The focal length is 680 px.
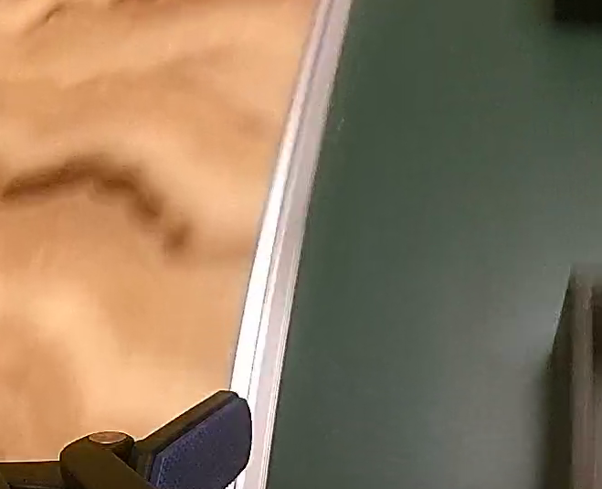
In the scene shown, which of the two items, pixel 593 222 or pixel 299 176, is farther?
pixel 299 176

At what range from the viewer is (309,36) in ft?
1.151

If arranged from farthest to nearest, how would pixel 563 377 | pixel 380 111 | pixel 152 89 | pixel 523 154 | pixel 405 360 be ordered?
pixel 152 89 > pixel 380 111 > pixel 523 154 > pixel 405 360 > pixel 563 377

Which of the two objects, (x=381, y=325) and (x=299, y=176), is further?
(x=299, y=176)

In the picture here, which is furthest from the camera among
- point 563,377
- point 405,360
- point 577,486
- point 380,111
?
point 380,111

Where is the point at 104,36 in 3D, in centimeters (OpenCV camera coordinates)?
(-13.3, -13.2, 42.0)

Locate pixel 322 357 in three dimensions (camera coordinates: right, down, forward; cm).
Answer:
(0.8, 4.4, 26.7)

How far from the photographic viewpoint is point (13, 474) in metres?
0.100

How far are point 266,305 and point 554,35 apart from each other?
193 mm

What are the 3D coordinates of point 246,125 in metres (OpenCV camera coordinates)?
(-0.029, -0.060, 0.349)

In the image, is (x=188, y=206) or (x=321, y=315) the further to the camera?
(x=188, y=206)

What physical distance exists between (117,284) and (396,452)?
0.519ft

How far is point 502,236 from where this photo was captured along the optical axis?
272mm

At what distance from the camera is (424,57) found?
1.073ft

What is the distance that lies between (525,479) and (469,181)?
0.422 ft

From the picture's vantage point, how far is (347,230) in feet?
0.956

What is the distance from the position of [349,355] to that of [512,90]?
14.6cm

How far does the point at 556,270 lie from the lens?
10.18 inches

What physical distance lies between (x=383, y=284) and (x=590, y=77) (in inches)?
5.61

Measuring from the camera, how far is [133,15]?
42.3cm

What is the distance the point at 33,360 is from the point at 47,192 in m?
0.098

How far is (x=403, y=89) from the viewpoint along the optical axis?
1.050 feet

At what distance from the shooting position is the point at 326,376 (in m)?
0.263
